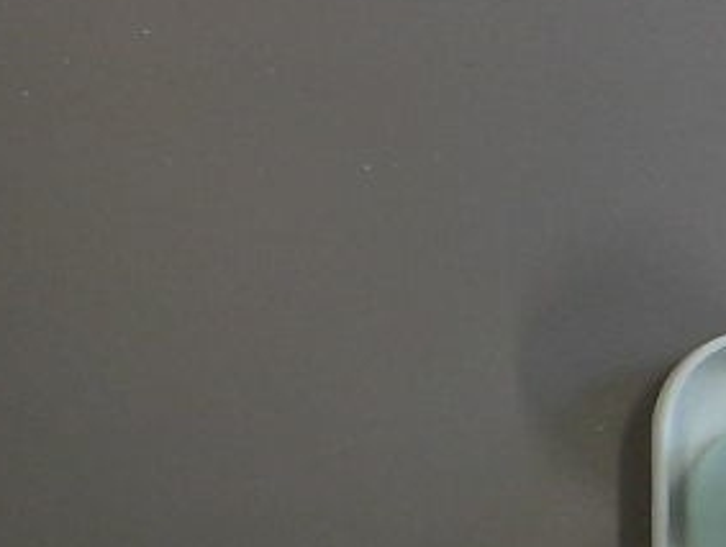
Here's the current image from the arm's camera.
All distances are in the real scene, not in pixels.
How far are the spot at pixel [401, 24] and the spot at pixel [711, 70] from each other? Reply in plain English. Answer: The spot at pixel [401, 24] and the spot at pixel [711, 70] sit about 4.2 inches from each other.
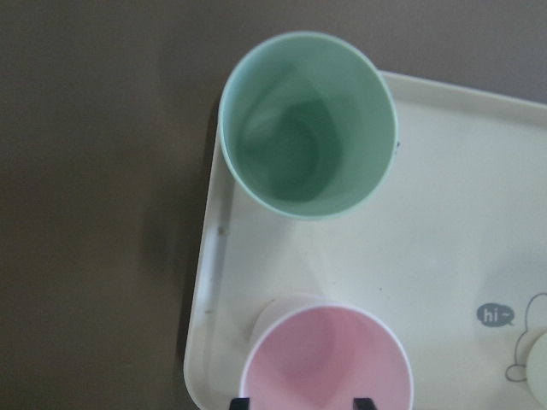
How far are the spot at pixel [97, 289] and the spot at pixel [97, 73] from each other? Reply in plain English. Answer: The spot at pixel [97, 289] and the spot at pixel [97, 73] sit about 5.1 inches from each other.
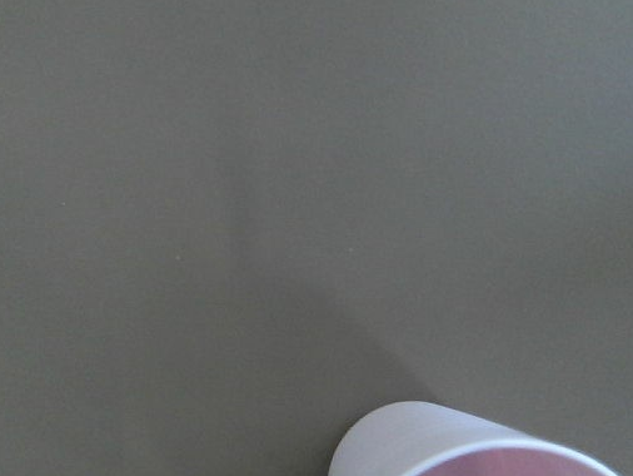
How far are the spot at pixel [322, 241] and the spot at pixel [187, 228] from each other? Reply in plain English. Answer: The spot at pixel [322, 241] and the spot at pixel [187, 228] sit about 1.9 inches from each other.
